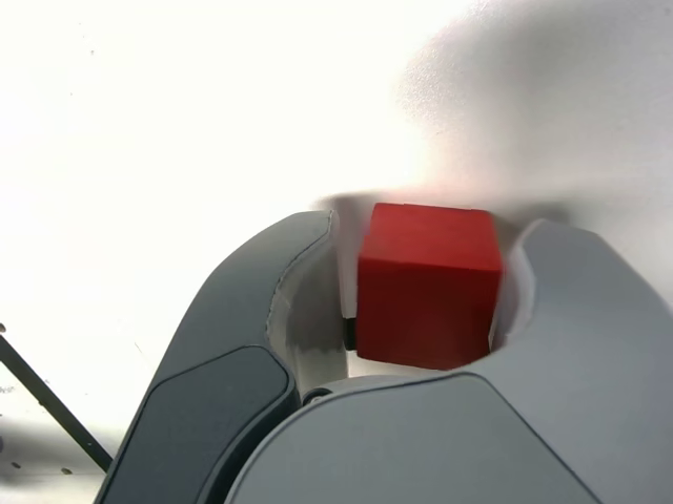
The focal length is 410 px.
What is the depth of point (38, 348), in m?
0.244
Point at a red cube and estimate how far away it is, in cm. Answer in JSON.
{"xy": [428, 261], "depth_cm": 11.4}
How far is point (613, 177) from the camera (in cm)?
13.1
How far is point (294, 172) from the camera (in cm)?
15.3
